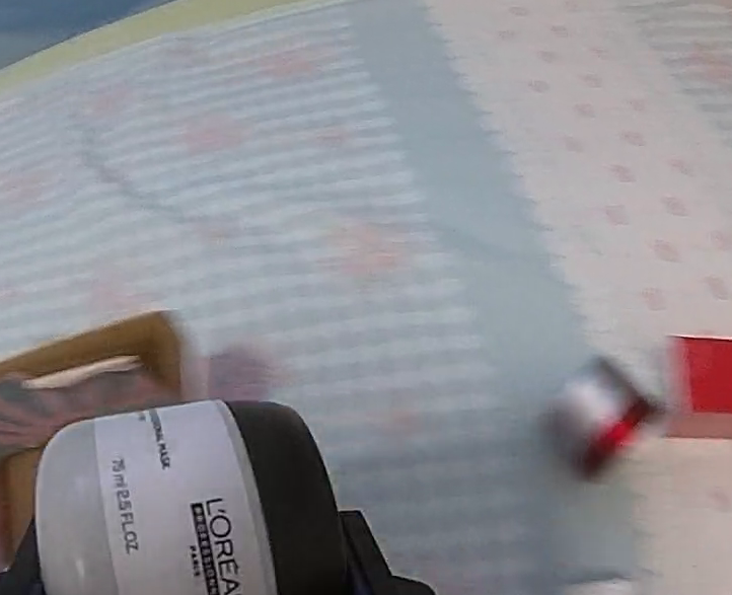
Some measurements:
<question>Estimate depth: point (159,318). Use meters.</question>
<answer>0.263</answer>
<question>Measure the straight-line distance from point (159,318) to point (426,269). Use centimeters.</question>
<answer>17.0</answer>
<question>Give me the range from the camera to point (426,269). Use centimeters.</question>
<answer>37.4</answer>
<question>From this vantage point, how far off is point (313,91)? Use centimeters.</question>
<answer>45.9</answer>
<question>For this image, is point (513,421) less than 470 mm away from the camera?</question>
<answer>Yes.</answer>
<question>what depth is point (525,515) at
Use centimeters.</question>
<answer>30.1</answer>
